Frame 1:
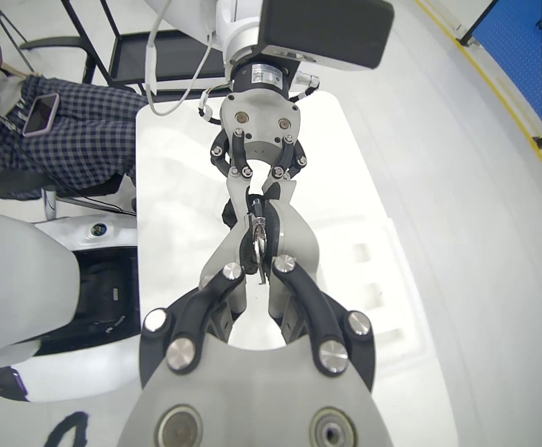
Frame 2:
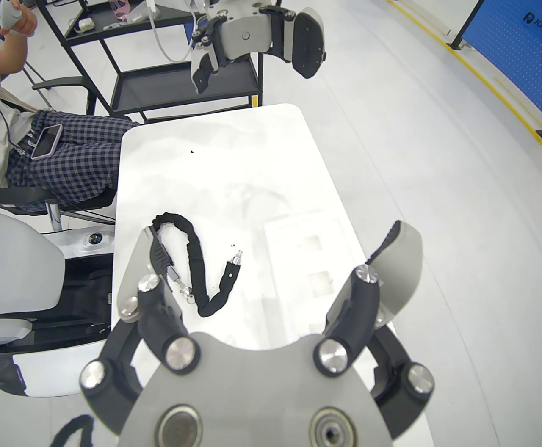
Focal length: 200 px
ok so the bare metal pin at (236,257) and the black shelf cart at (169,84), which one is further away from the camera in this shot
black shelf cart
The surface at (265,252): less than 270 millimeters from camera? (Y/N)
N.
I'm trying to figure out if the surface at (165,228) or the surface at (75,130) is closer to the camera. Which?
surface at (165,228)
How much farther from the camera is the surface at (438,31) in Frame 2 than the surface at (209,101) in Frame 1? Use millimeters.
1641
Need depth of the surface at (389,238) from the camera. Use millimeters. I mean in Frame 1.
466
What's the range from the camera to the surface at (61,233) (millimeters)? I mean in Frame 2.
763
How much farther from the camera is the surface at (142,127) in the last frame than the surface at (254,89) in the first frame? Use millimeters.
468
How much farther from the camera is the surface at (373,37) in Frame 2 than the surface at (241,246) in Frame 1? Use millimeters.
1958
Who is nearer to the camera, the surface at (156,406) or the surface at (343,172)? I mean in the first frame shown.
surface at (156,406)
